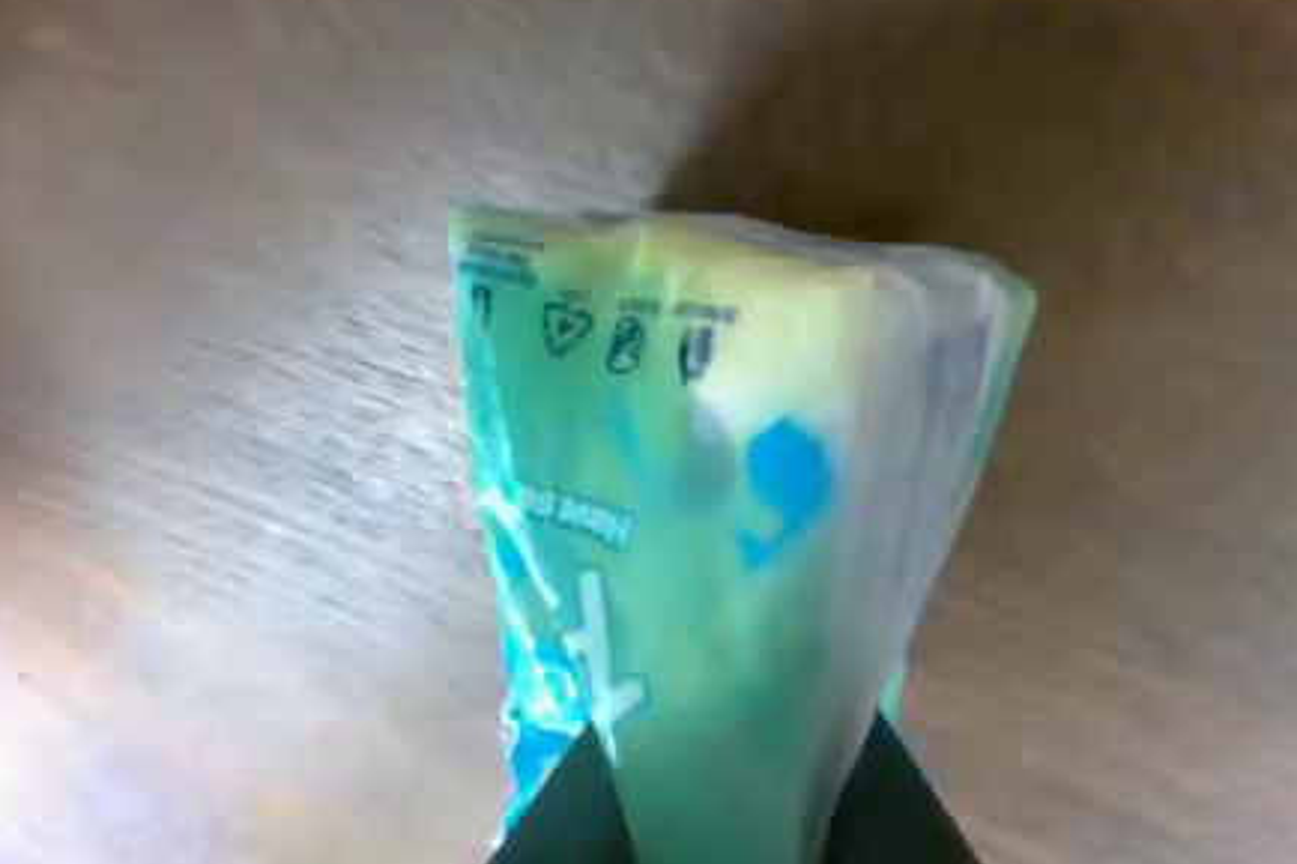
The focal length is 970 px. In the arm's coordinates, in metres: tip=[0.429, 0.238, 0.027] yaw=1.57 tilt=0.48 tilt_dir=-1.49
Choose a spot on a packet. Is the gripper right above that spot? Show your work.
Packet: pixel (706, 548)
Spot straight below the gripper: (849, 569)
Offset right in the picture ≈ 0.005 m (measured parallel to the ground, though from here the point appears left of the landing spot)
Offset up in the picture ≈ 0.033 m
Picture right, in the arm's axes = (cos(yaw), sin(yaw)) = (cos(1.57), sin(1.57)) = (0.001, 1.000)
Picture up, in the arm's axes = (-sin(yaw), cos(yaw)) = (-1.000, 0.001)
Move = offset right · picture right + offset up · picture up = 0.005 · (0.001, 1.000) + 0.033 · (-1.000, 0.001) = (-0.033, 0.005) m
Goal = tip + move = (0.429, 0.238) + (-0.033, 0.005) = (0.396, 0.243) m
Length of the move = √((-0.033)² + 0.005²) = 0.033 m
Lined up (within 0.02 m)? 0.033 ≥ 0.02, so no
